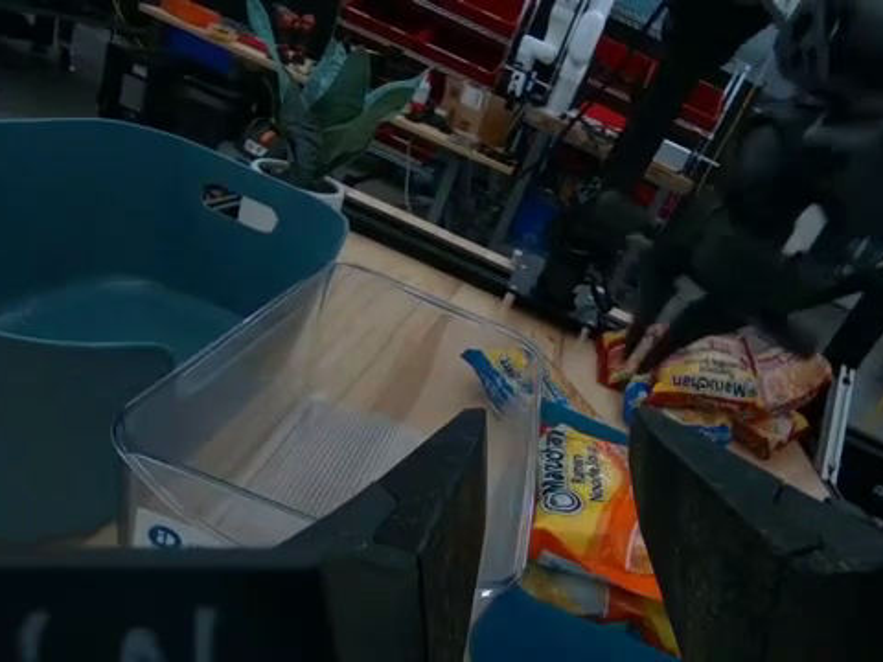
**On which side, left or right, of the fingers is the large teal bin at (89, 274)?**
left

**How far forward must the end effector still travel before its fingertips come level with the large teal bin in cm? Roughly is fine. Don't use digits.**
thirty-one centimetres

